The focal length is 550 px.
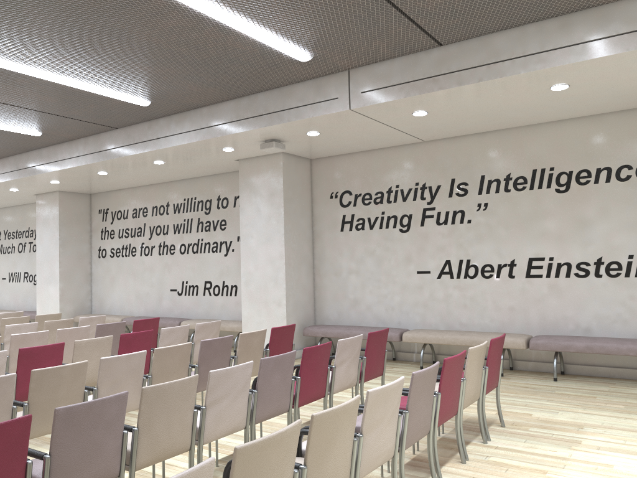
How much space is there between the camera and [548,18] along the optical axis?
5.56m

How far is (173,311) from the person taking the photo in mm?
12041

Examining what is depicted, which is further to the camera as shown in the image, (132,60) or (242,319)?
(242,319)

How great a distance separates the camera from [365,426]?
3.07 metres

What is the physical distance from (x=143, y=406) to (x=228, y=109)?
18.1ft

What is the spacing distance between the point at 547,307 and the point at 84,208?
35.8 feet

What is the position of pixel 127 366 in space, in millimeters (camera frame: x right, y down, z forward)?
(-1595, 1060, 4614)

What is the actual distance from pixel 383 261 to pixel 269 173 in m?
2.47

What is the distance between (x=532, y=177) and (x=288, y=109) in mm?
3609

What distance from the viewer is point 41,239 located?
13.5 metres

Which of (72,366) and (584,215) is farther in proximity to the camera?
(584,215)

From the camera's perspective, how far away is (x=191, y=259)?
464 inches

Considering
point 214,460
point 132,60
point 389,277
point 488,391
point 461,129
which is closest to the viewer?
point 214,460

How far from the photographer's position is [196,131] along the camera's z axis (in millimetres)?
8374

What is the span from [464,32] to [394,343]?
5.06 meters

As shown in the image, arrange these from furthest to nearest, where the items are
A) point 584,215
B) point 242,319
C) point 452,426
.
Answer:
1. point 242,319
2. point 584,215
3. point 452,426

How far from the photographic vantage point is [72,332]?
684 cm

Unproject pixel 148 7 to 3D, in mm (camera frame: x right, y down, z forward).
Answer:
(-1567, -2142, 5101)

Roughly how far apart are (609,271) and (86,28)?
6.93 metres

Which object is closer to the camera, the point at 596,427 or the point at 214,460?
the point at 214,460

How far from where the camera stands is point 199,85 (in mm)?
7318

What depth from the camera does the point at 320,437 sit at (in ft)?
8.67

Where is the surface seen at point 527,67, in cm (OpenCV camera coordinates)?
(215, -177, 567)
